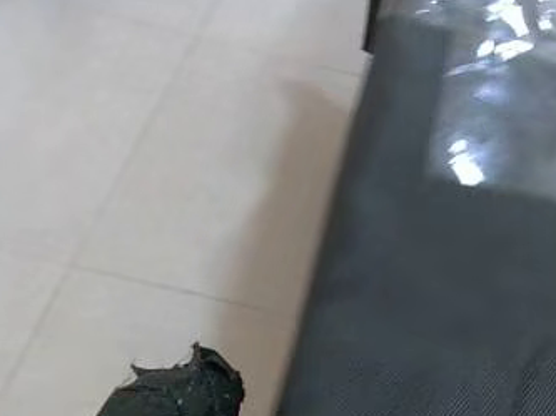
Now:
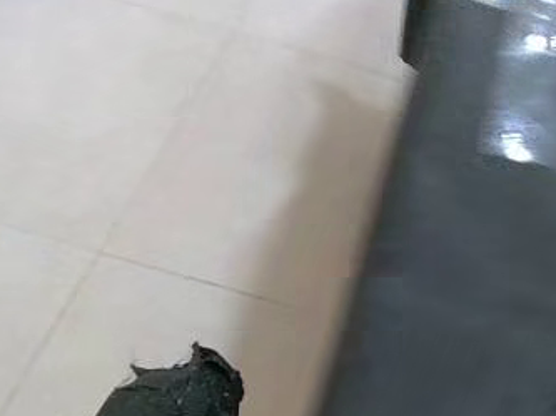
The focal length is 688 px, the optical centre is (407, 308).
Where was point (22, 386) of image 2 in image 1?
out of view
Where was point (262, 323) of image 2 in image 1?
[240, 328]
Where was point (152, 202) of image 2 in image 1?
[123, 213]
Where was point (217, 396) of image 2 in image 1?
on the gripper
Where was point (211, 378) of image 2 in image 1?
on the gripper
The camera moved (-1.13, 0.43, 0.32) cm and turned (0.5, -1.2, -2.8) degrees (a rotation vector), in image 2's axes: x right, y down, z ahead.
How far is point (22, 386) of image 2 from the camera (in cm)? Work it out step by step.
Match in image 1: out of view, so can't triangulate
Depth by eye ≈ 77.3 cm
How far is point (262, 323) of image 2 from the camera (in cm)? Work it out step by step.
Match in image 1: (240, 328)
Lens distortion: small
Without the rotation = (240, 328) rotated by (-0.5, 1.2, 2.8) degrees = (254, 326)
Disparity in x = 254 - 262 = -8 px, too small to triangulate
Depth by eye ≈ 86.5 cm
